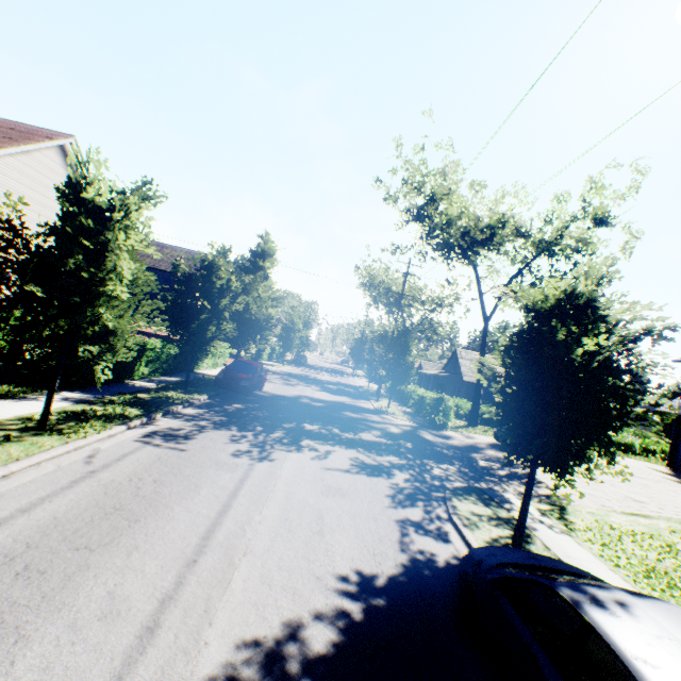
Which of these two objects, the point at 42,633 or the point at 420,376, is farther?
the point at 420,376

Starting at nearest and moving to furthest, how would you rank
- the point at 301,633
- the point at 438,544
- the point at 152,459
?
1. the point at 301,633
2. the point at 438,544
3. the point at 152,459

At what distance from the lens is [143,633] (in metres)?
3.63

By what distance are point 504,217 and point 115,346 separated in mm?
25846

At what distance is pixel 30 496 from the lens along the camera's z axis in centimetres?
550

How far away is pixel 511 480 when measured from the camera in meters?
13.2

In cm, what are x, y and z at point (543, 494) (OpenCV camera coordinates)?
(723, 549, 1215)

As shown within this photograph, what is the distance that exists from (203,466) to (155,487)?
4.96 feet

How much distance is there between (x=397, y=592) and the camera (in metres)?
5.26

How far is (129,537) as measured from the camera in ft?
16.6

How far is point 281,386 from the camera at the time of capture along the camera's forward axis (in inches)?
958

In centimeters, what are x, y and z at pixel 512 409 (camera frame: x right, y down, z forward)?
(367, 147, 727)

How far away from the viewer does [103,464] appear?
7109mm

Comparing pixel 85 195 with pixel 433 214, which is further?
pixel 433 214

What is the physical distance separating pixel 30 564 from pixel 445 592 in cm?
584

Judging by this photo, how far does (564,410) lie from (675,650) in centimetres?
440

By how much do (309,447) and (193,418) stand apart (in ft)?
13.6

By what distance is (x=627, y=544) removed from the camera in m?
9.24

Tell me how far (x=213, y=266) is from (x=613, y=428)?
14.5 metres

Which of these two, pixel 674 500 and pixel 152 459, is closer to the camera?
pixel 152 459

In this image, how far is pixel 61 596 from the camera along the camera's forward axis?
3.84m

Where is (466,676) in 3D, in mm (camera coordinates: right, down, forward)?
(1503, 4002, 4059)

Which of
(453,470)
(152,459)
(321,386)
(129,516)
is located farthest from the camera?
(321,386)
